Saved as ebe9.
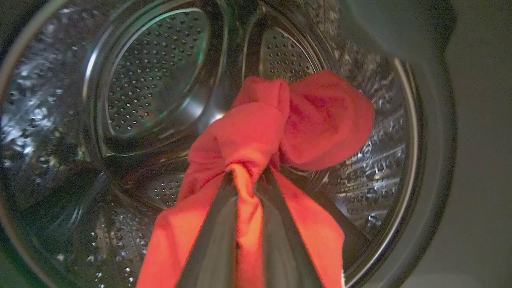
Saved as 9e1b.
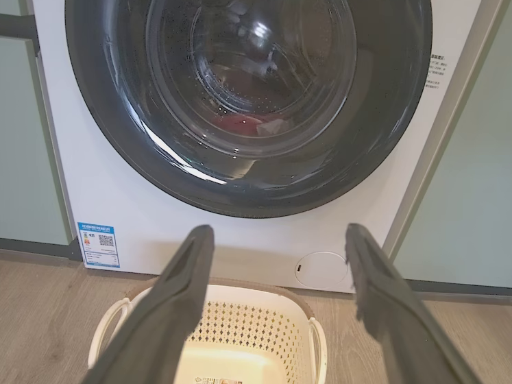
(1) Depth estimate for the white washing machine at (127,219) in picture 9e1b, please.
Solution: around 68 cm
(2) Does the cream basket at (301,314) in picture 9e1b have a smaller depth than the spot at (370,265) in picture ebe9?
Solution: no
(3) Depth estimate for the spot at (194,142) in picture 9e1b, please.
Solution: around 58 cm
